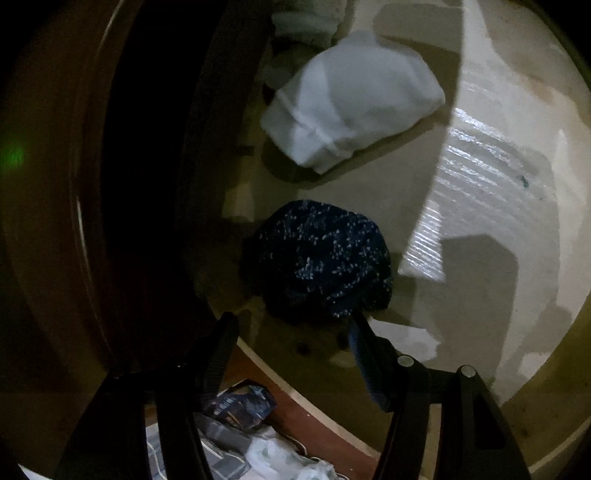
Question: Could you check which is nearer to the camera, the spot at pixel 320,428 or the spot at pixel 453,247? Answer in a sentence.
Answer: It's the spot at pixel 453,247.

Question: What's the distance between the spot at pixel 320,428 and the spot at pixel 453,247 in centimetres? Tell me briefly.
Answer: Roughly 77.9 centimetres in a straight line.

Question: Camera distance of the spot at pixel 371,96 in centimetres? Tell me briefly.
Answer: 7.3 centimetres, roughly.

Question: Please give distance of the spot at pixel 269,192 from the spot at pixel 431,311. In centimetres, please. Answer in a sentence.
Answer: The distance is about 12.7 centimetres.

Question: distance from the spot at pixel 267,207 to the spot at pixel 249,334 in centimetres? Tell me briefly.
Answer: Around 8.7 centimetres, point to point.

